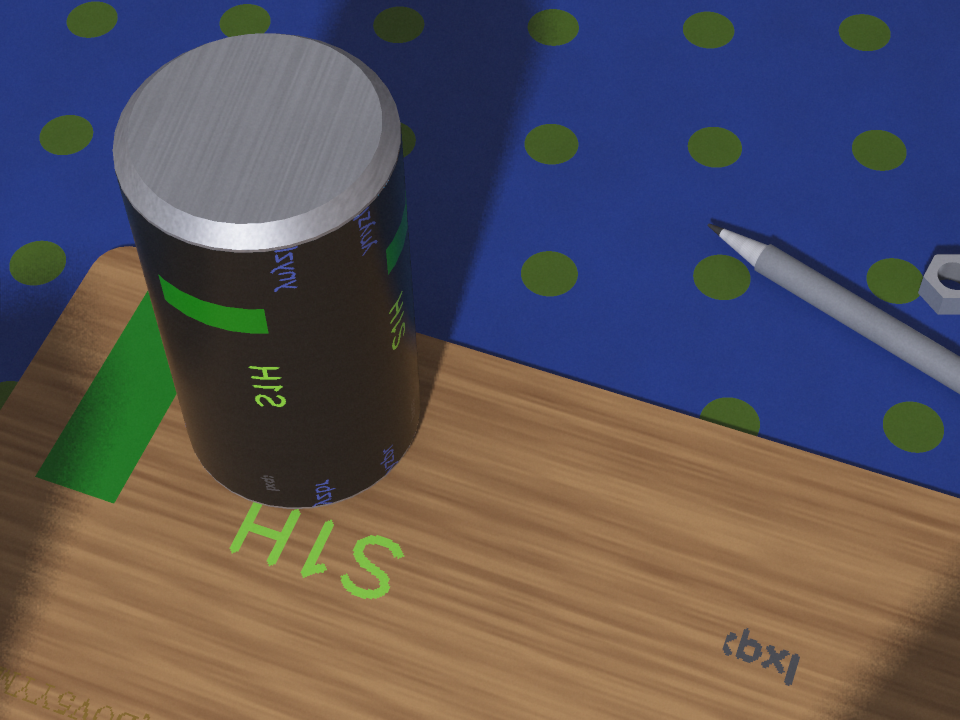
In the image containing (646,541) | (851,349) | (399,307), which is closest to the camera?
(399,307)

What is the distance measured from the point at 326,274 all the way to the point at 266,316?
0.060 feet

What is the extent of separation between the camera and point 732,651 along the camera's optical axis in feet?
1.503

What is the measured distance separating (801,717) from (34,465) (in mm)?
220

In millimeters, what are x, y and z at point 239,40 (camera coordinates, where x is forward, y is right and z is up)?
(416, -57, 75)

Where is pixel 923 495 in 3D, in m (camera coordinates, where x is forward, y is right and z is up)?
(0.484, 0.122, -0.037)

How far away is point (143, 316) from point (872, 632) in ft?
0.746

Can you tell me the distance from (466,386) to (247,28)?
16.4cm

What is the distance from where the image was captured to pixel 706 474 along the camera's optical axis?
0.489 meters

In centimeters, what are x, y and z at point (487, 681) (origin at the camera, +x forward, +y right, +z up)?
(45.4, 0.2, -8.3)

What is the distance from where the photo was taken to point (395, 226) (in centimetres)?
41.3

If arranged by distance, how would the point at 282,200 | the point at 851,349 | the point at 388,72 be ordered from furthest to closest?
1. the point at 388,72
2. the point at 851,349
3. the point at 282,200

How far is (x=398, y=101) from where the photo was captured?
572 millimetres

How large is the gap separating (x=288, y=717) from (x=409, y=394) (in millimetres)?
90

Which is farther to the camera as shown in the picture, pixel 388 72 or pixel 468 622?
pixel 388 72

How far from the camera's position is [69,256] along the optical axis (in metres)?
0.538

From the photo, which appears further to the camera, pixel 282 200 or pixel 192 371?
pixel 192 371

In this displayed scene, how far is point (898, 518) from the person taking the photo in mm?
480

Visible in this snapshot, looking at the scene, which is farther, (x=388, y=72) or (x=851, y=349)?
(x=388, y=72)

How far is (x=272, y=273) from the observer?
393mm

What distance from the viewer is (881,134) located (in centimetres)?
56.2

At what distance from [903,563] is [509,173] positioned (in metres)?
0.175

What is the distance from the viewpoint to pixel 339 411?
44.5cm
